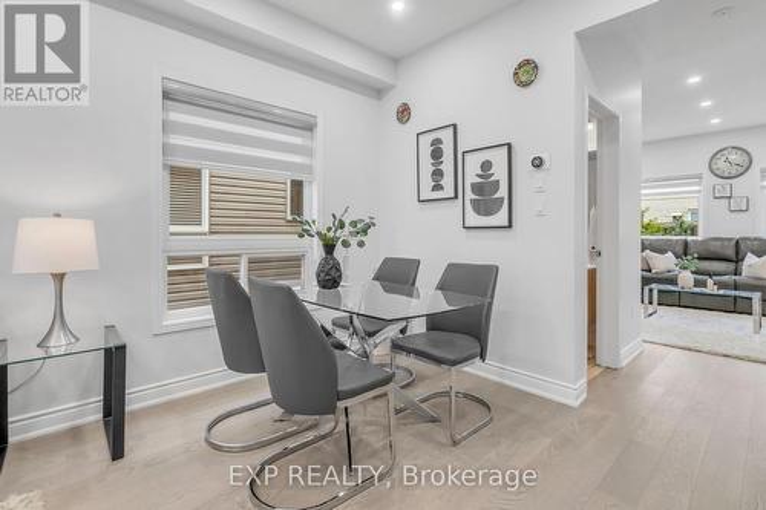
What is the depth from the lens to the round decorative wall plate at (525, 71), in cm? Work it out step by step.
Opposite edges: (525, 58), (525, 88)
Physical span parallel to the image plane ≈ 21.1 cm
Span in pixels = 88 - 58 = 30 px
Focal length ≈ 380 px
Depth = focal length · physical span / span in pixels = 380 · 21.1 / 30 = 267.3 cm
